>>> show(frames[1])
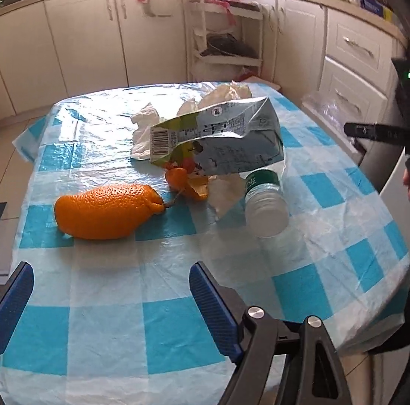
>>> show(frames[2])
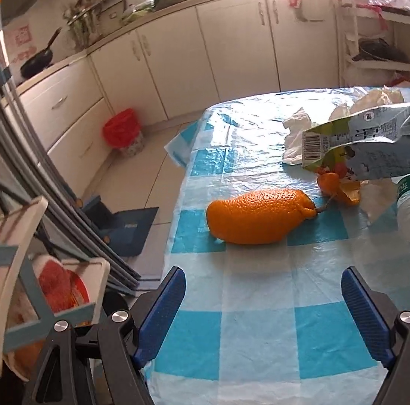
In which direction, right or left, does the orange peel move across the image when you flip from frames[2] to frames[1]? left
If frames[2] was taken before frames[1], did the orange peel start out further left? no
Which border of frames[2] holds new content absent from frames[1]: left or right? left
